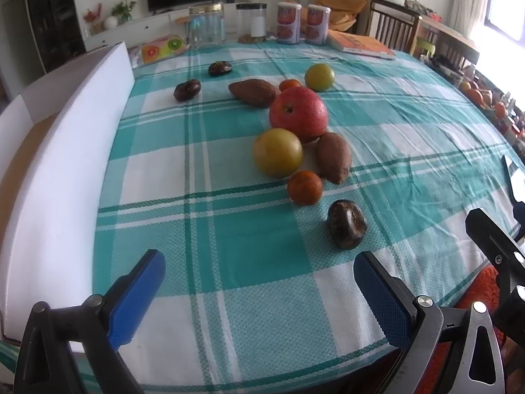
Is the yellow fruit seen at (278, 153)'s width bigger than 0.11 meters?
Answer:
no
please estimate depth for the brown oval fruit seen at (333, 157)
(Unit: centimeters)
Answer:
20.9 centimeters
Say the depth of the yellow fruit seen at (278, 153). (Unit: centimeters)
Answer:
20.7 centimeters
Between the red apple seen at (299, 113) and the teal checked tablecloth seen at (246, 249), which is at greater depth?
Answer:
the red apple
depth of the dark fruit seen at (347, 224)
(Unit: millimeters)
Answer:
167 millimeters
